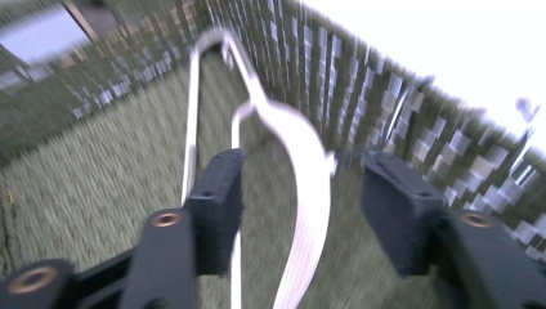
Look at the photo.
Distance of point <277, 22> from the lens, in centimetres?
Somewhere near 18.9 cm.
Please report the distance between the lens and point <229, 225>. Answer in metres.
0.081 m, roughly.
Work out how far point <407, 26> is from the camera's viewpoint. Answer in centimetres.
Looks like 32.2 cm.
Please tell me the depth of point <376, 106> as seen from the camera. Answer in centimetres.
Maybe 15.5 cm.
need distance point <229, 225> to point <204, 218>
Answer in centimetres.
Looks like 1.1 cm.
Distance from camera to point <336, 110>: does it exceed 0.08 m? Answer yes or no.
yes
